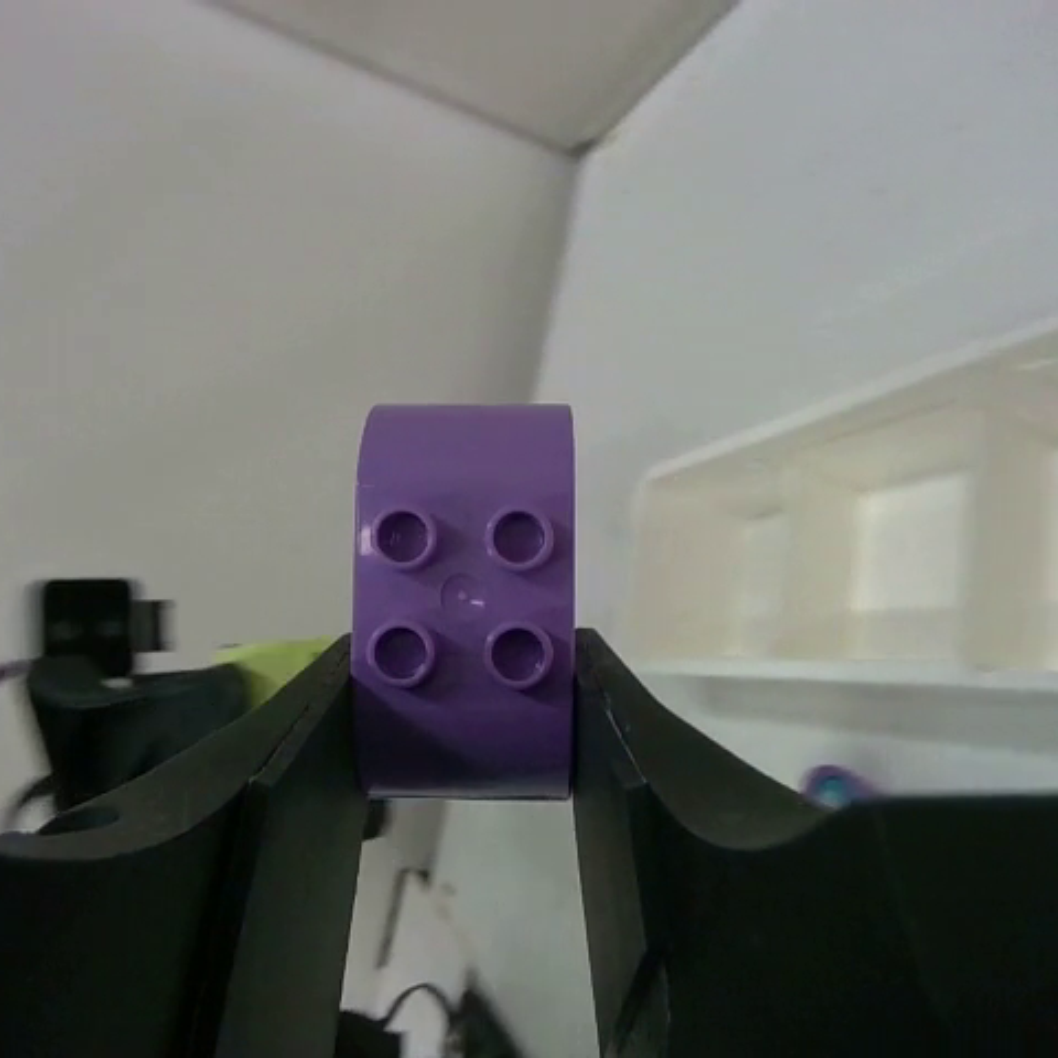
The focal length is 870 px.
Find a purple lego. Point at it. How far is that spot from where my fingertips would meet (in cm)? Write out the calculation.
Where the fingertips would meet: at (471, 647), depth ≈ 14.9 cm
Purple lego: at (468, 627), depth ≈ 12.2 cm
Ahead = object depth − fingertip depth = 12.2 − 14.9 = -2.7 cm
Right of the fingertips ≈ 0.0 cm
Down from the fingertips ≈ -0.6 cm
Distance = √(ahead² + right² + down²) = √((-2.7)² + 0.0² + (-0.6)²) = 2.8 cm
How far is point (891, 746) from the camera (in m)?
0.321
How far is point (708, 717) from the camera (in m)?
0.432
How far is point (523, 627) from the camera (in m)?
0.119
